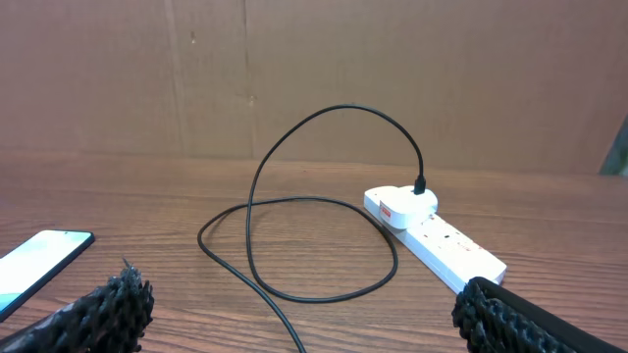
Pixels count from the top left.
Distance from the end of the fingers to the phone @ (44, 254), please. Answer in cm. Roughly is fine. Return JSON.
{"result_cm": 42}

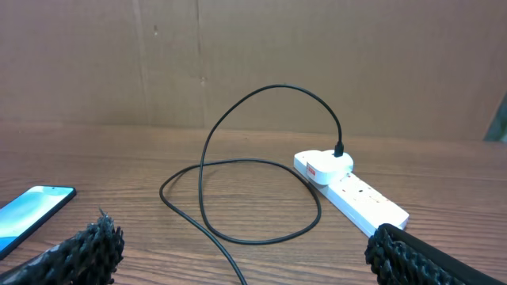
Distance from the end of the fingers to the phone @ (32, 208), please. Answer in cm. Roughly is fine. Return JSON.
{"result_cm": 41}

